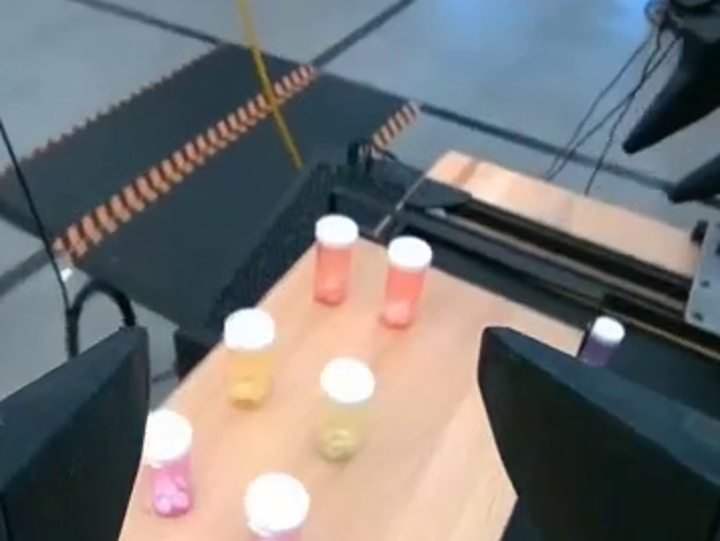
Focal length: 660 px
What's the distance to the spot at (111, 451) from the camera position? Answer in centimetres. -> About 8.2 centimetres.
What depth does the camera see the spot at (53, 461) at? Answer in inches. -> About 2.5 inches.
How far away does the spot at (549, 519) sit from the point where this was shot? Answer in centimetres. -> About 9.3 centimetres.
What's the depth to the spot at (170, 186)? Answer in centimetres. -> About 213.5 centimetres.
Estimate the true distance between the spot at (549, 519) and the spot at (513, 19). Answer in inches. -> About 143.0 inches.
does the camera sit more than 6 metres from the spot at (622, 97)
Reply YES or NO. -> NO.
